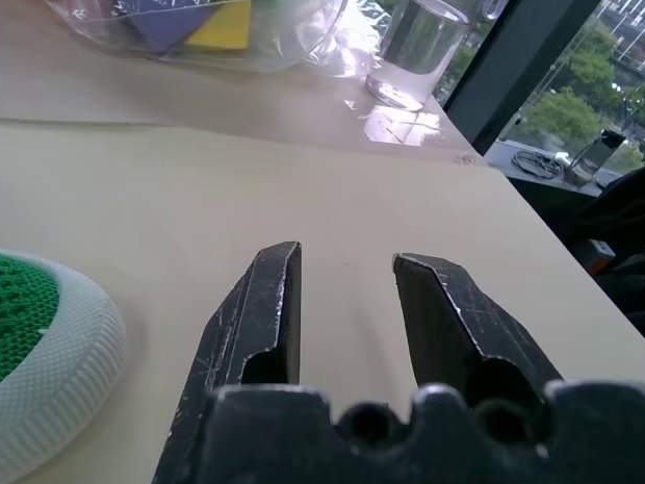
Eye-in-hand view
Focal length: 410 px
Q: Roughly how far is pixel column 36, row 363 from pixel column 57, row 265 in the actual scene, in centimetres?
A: 3.2 cm
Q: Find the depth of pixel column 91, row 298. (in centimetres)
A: 10.9 cm
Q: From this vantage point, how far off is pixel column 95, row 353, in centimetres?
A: 10.1 cm
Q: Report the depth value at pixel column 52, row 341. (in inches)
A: 3.8 in
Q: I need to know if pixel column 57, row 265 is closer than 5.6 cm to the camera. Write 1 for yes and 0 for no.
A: 0
